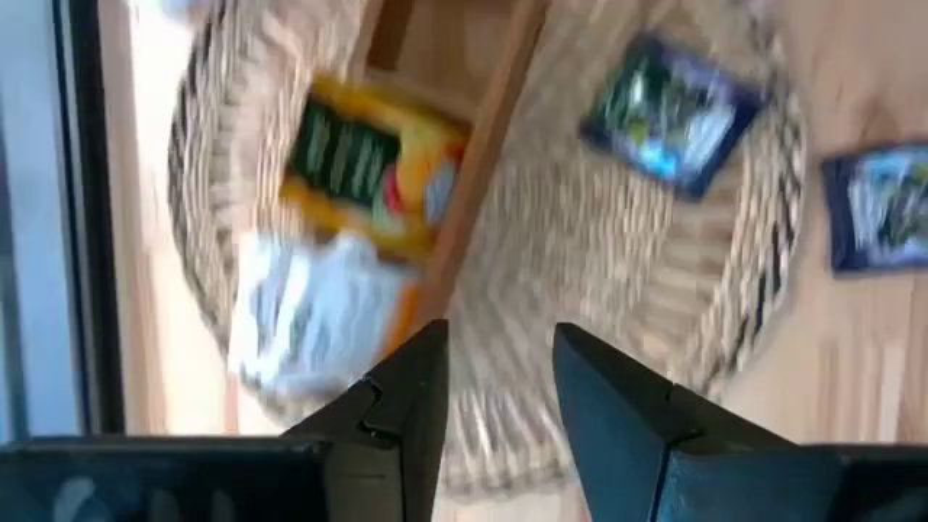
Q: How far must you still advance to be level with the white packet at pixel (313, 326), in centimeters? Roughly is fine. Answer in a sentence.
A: To be level with the white packet at pixel (313, 326), the gripper must still advance 10 centimeters.
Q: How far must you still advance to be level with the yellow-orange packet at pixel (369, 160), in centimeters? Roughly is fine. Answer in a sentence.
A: To be level with the yellow-orange packet at pixel (369, 160), the gripper must still advance 14 centimeters.
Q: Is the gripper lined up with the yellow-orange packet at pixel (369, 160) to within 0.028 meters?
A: No
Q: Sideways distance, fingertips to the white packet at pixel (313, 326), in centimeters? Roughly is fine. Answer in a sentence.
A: Laterally, the white packet at pixel (313, 326) lies away from the gripper tips by 8 centimeters left.
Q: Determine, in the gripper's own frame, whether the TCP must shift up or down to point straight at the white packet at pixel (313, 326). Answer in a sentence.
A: In the gripper's own frame, pointing straight at the white packet at pixel (313, 326) requires the gripper to move down.
